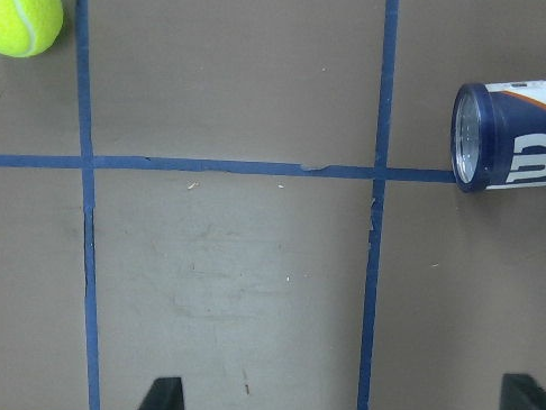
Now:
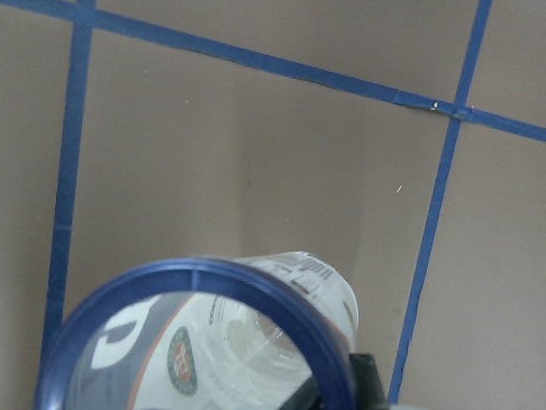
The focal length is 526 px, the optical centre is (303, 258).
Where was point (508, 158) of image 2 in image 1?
out of view
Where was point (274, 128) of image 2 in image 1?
out of view
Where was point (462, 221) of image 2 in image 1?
out of view
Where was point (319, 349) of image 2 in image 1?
moved
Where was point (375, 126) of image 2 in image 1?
out of view
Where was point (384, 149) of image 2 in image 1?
out of view
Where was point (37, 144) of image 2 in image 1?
out of view
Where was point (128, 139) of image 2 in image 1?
out of view
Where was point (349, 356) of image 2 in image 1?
moved
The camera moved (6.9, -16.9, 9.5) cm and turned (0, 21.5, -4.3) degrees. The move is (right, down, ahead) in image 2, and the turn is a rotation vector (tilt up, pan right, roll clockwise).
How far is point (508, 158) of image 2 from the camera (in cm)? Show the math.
Same point in image 1: out of view, so can't triangulate
Estimated depth: about 38.8 cm
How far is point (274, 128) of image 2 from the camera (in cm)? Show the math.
Same point in image 1: out of view, so can't triangulate
Estimated depth: about 32.9 cm
